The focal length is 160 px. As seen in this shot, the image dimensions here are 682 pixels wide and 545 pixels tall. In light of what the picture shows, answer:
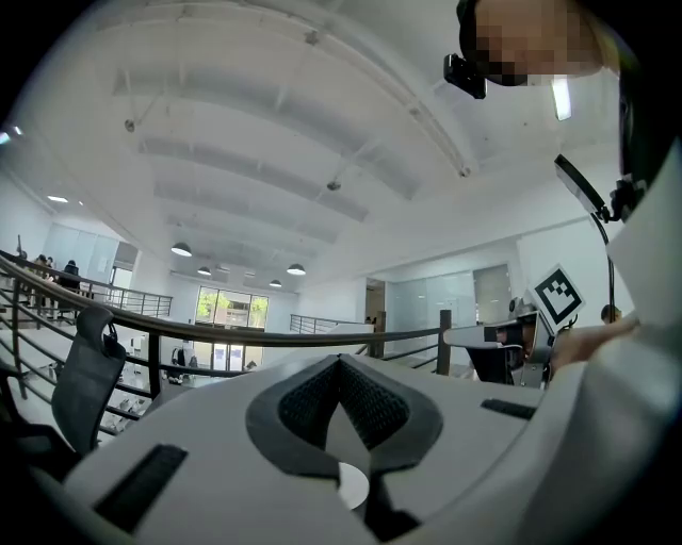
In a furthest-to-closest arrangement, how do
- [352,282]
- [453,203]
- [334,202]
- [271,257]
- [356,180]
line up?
[271,257], [352,282], [334,202], [356,180], [453,203]

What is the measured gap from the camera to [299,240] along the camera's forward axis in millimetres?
5504

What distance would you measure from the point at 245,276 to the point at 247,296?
0.843m

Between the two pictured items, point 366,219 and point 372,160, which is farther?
point 366,219

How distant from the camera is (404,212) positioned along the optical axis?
326.9 centimetres

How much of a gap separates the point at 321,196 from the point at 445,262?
3414 mm

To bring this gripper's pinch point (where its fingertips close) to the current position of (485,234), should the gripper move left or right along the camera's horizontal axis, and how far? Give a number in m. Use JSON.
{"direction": "right", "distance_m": 2.174}

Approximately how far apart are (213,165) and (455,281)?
6483 millimetres

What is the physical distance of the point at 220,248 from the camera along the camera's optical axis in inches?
218.83

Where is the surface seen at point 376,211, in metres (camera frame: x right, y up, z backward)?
(0.907, 1.631, -3.976)

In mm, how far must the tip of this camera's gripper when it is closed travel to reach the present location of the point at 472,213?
3106

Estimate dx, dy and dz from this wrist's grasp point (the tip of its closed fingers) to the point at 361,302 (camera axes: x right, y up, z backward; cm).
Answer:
(57.4, -79.5, -450.5)

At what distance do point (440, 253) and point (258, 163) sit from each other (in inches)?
153.52

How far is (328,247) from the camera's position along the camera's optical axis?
567.1 cm

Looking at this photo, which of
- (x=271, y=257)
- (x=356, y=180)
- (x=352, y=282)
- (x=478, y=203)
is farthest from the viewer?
(x=271, y=257)

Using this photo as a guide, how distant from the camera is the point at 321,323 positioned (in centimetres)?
534.8

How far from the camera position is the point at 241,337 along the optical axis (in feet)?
2.403

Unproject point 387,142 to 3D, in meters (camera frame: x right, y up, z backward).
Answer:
(0.736, 2.136, -2.122)

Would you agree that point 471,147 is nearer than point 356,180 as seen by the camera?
Yes

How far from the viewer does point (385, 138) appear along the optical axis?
6.791 feet

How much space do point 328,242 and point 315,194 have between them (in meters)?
1.961

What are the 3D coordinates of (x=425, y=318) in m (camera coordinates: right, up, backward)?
(2.529, -1.361, -4.442)

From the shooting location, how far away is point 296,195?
3.585m

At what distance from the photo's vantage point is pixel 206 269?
517.2 cm

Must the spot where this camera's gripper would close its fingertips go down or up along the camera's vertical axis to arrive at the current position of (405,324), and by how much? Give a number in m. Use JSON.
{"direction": "down", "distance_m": 1.597}

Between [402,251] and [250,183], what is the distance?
147.07 inches
